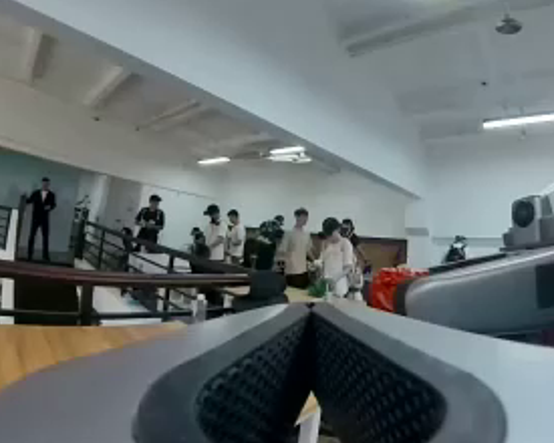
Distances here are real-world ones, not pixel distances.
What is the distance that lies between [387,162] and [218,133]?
3.973 m

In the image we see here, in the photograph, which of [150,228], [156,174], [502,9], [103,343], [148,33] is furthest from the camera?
[156,174]

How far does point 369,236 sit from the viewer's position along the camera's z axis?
5434 mm

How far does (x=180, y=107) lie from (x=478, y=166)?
17.818 ft

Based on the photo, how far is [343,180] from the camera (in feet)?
19.071

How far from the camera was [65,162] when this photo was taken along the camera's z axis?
573.1 cm

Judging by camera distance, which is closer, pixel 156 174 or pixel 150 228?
pixel 150 228

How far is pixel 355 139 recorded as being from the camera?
311.0cm

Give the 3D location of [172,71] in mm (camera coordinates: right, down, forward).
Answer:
(-636, -853, 1606)

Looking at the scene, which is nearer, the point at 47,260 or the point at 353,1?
the point at 353,1

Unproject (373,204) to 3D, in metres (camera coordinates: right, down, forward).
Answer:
(1.766, -0.281, 5.410)

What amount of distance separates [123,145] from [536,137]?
8.107 meters

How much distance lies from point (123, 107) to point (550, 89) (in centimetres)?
752.2

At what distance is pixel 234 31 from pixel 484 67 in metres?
2.883

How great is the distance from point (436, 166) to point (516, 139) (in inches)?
54.91

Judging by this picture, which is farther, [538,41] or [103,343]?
[538,41]

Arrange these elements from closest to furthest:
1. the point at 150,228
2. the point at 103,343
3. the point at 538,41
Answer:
the point at 103,343
the point at 538,41
the point at 150,228

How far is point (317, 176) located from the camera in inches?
243.30

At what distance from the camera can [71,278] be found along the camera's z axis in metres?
1.328

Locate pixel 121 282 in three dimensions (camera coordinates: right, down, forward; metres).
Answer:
(-0.776, 0.326, 1.496)

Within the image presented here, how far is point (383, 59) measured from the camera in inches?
119.17

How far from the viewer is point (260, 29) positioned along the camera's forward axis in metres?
2.094

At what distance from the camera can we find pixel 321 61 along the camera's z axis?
2634 mm
